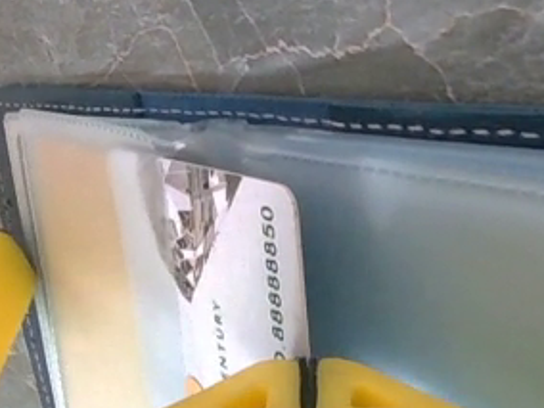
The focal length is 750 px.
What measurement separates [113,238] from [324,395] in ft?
0.239

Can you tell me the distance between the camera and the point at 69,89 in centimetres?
15.0

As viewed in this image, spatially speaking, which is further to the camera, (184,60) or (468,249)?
(184,60)

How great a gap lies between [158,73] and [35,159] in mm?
43

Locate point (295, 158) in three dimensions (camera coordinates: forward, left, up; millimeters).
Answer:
(111, -4, 7)

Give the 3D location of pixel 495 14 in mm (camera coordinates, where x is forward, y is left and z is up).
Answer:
(86, -27, 23)

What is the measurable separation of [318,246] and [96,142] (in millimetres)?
52

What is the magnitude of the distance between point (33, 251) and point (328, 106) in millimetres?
91

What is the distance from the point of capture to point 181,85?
128 millimetres

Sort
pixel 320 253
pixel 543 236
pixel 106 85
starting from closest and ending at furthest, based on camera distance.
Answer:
pixel 543 236 < pixel 320 253 < pixel 106 85

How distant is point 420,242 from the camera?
0.327 ft

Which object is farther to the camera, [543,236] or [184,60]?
[184,60]

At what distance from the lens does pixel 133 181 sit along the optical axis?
0.437 ft

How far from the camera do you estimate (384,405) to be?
0.267 feet

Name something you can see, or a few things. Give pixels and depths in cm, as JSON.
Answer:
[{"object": "credit cards", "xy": [240, 267], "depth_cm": 11.2}]

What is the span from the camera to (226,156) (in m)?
0.118

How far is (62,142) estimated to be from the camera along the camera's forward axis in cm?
15.0

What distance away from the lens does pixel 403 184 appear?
0.099 metres
